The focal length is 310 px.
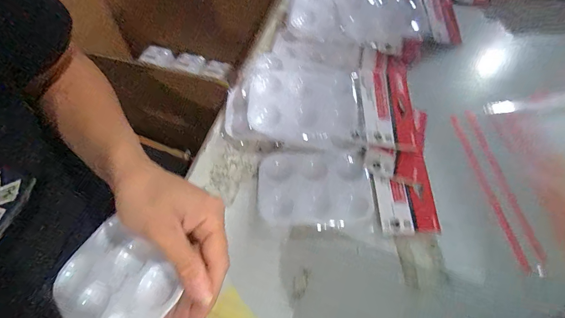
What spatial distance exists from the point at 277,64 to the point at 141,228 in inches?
10.59

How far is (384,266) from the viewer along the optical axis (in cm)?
31.3

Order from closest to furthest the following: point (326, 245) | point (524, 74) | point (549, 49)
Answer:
point (326, 245) < point (549, 49) < point (524, 74)

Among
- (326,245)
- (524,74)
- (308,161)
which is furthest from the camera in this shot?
(524,74)

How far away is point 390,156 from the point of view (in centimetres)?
34.9

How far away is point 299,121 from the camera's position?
1.162 ft

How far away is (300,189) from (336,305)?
0.393 ft

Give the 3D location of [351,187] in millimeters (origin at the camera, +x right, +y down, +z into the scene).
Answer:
(76, 31, 342)

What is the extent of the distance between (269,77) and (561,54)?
0.55 meters

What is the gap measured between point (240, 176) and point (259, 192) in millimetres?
33

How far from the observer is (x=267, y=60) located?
1.331ft

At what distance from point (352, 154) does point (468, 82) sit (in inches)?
19.95

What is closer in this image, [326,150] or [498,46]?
[326,150]

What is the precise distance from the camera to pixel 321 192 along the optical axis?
336mm

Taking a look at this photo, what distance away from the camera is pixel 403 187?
13.51 inches

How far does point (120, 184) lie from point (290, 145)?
19.2 centimetres

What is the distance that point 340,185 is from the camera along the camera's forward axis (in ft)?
1.12

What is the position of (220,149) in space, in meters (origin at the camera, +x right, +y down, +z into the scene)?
(-0.077, -0.012, 0.385)

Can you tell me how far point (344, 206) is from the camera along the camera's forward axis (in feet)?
1.09

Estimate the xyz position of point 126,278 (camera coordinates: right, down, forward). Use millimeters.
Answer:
(-119, 92, 238)

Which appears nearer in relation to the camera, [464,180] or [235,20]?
[464,180]

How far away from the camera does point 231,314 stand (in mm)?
290

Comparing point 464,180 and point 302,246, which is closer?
point 302,246
